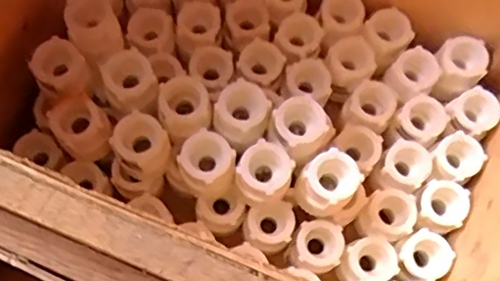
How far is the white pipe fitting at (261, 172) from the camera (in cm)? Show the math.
Opposite edges: (263, 138), (263, 202)
Actual size ≈ 4.6 cm
Size in pixels = 202 - 138 = 64 px
Focal length ≈ 570 px
Distance from the camera = focal length · actual size / size in pixels = 570 · 4.6 / 64 = 41.0 cm
